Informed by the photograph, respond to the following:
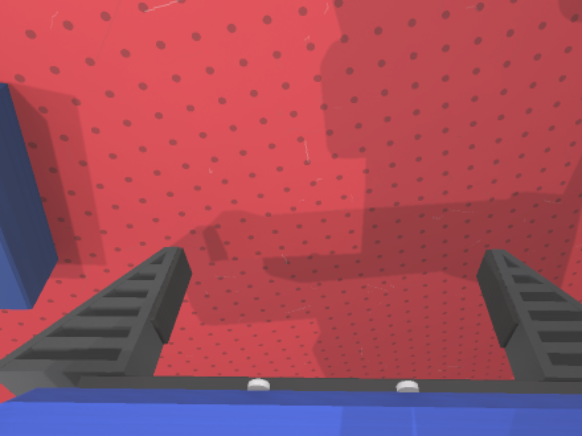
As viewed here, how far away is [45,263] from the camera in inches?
6.27

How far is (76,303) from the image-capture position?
0.193 metres

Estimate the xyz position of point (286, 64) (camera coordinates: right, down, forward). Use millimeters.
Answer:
(-1, -48, 117)

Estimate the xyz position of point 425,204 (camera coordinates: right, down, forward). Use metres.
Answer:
(0.059, -0.007, 0.162)

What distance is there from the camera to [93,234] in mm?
163

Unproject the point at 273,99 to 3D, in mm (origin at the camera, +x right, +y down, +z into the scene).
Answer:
(-5, -39, 125)

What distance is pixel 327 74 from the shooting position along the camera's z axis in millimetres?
120

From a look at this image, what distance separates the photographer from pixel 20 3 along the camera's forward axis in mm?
104

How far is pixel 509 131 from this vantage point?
0.453ft

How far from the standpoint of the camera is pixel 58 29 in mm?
108

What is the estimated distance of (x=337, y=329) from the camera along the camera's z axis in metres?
0.226

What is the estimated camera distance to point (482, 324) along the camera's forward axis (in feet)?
0.771
